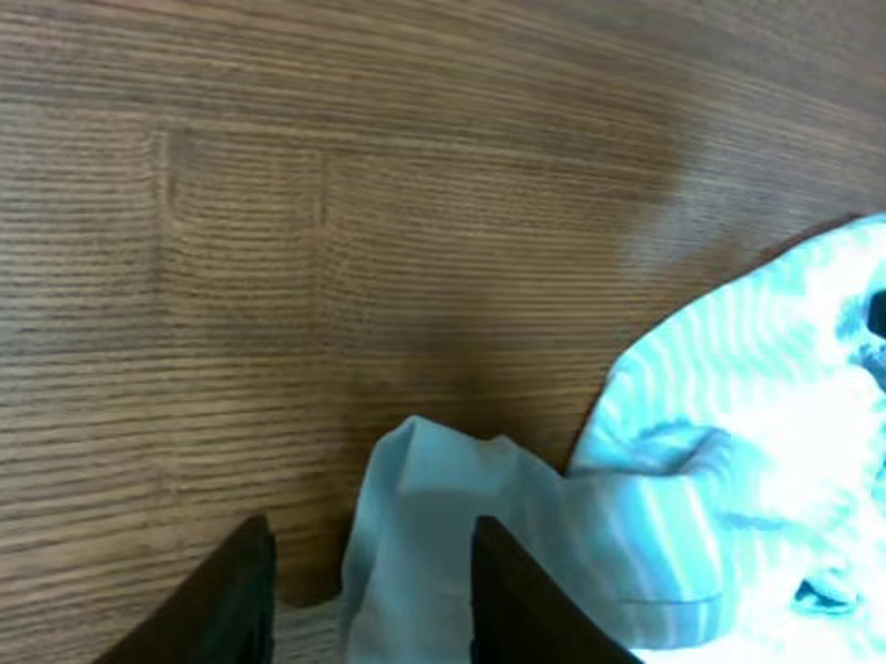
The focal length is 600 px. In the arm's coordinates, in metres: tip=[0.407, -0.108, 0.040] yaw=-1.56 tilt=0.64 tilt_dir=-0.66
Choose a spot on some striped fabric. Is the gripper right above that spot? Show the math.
Striped fabric: pixel (822, 415)
Spot straight below the gripper: (279, 480)
Gap right in the picture ≈ 0.214 m
Gap up in the picture ≈ 0.008 m
Picture right, in the arm's axes = (cos(yaw), sin(yaw)) = (cos(-1.56), sin(-1.56)) = (0.011, -1.000)
Picture up, in the arm's axes = (-sin(yaw), cos(yaw)) = (1.000, 0.011)
Move = gap right * picture right + gap up * picture up = 0.214 * (0.011, -1.000) + 0.008 * (1.000, 0.011) = (0.010, -0.214) m
New position = tip + move = (0.407, -0.108) + (0.010, -0.214) = (0.417, -0.322) m
Distance to move = sqrt(0.010^2 + (-0.214)^2) = 0.214 m
Lined up (within 0.02 m)? 0.214 >= 0.02, so no
